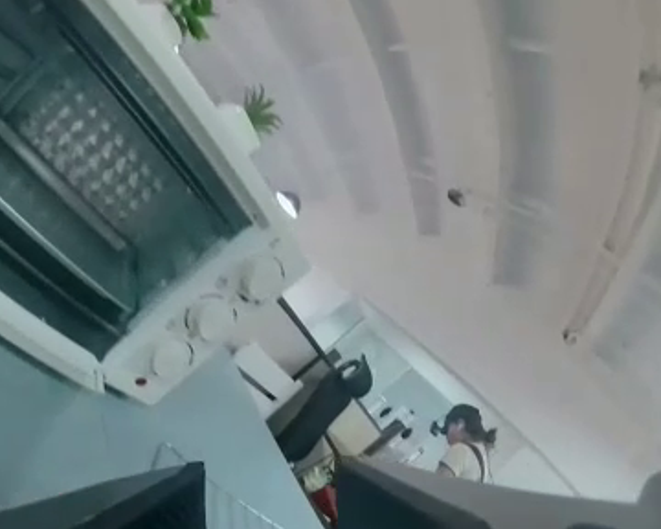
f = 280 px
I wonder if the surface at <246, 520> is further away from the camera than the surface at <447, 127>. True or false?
False.
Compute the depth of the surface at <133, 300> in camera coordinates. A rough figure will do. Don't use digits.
Twenty-five centimetres.
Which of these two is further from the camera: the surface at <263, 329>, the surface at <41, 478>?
The surface at <263, 329>.
